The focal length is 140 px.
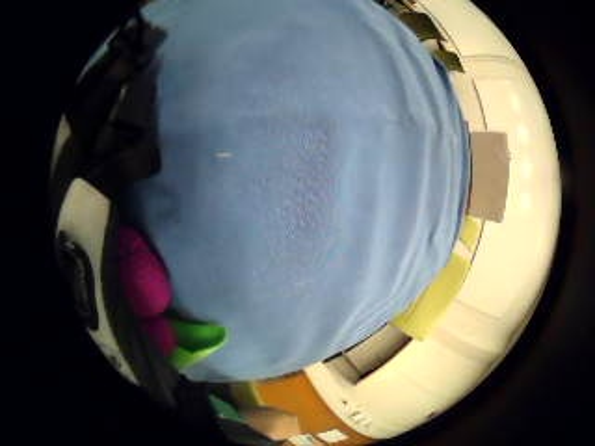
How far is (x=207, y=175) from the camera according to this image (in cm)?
4.2

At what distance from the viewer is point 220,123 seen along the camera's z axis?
0.038 meters
